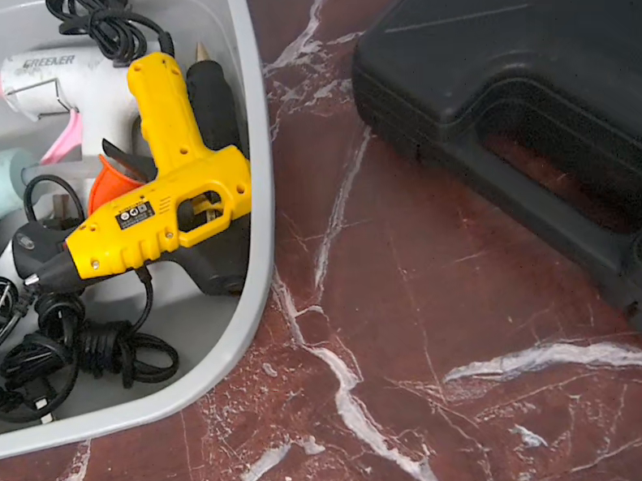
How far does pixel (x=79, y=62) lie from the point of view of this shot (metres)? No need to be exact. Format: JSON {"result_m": 0.36}
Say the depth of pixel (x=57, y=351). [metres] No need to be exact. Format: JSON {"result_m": 0.29}
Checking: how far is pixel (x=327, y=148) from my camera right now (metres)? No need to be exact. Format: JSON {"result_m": 0.37}
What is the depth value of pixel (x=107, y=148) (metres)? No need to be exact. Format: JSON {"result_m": 0.30}
